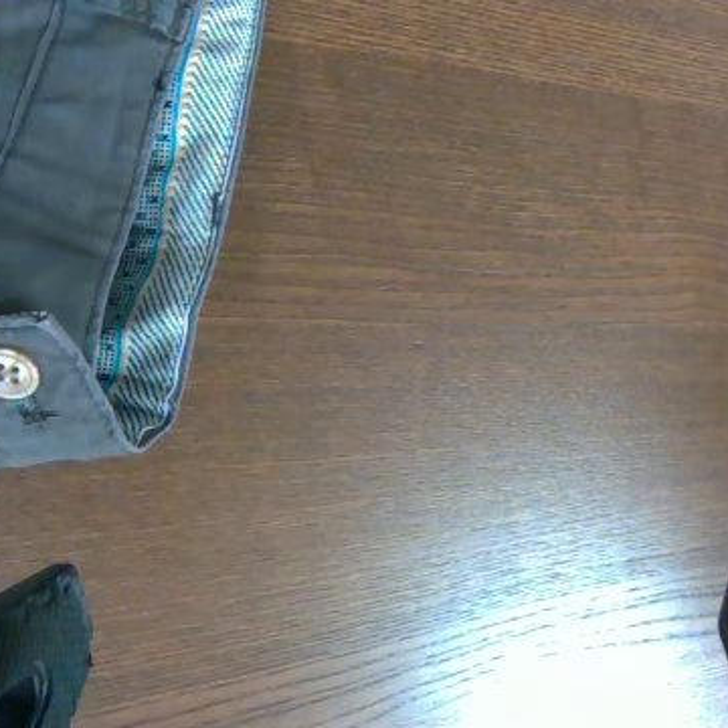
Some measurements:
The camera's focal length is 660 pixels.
- the garment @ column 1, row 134 sideways correction: left by 11.5cm
- end effector advance needed to reach the small metal button: 7.6cm
- Cam-frame fingertip up/down to face the garment: up
- TCP to the garment along tool axis: 12.2cm
- lateral gap from the gripper to the small metal button: left by 10.1cm
